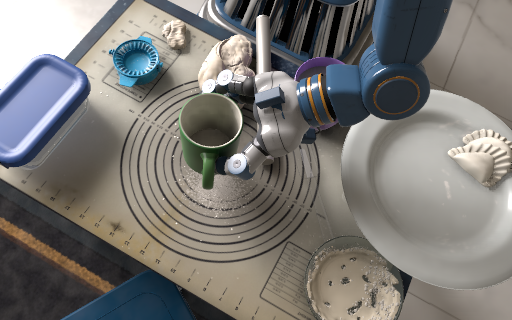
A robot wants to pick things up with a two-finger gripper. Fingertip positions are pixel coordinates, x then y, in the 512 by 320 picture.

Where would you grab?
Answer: [[155, 37], [192, 35]]

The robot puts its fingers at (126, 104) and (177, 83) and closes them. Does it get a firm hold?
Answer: No

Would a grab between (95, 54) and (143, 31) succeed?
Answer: No

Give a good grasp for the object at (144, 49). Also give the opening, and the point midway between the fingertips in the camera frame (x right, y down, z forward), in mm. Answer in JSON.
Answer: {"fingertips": [[110, 72], [165, 61]], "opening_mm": 90, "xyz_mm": [-195, -154, 676]}

